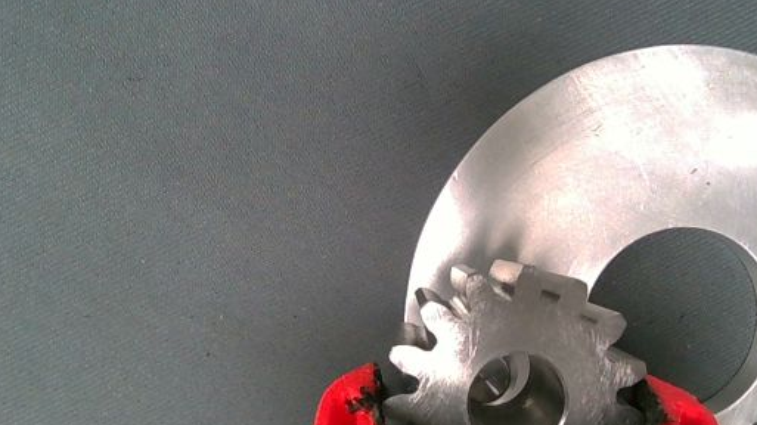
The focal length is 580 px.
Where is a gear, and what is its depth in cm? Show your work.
Position in the image: (514, 408)
Opposite edges: (413, 391), (625, 404)
Span in pixels = sqrt((625 - 413)**2 + (404 - 391)**2) = 212 px
Physical span ~ 3.3 cm
Distance from the camera = focal length * physical span / span in pixels = 580 * 3.3 / 212 = 9.0 cm
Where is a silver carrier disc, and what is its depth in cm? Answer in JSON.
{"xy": [651, 140], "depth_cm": 13.4}
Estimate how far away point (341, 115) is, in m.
0.134
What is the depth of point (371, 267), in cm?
13.9
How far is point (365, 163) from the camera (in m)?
0.136
